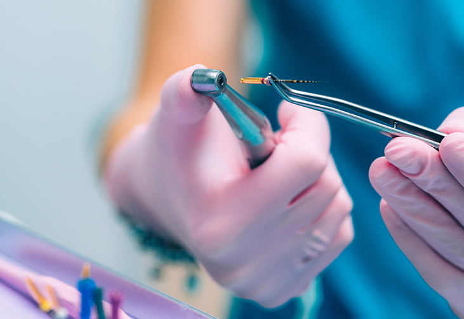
I'm wondering how far the latex glove on right hand at pixel 235,197 is from the dental handpiece at pixel 237,114. Use cm. Don't use digits. -> Five centimetres.
Check: the latex glove on right hand at pixel 235,197 nearer than 40 centimetres to camera? -> Yes.
Judge whether the dental handpiece at pixel 237,114 lies more than 8 centimetres away from the camera. -> Yes.
Tell me how far into the scene the spot at 354,162 sits, measured from the camera. Use cm. Don't use digits. -> Twenty-five centimetres.
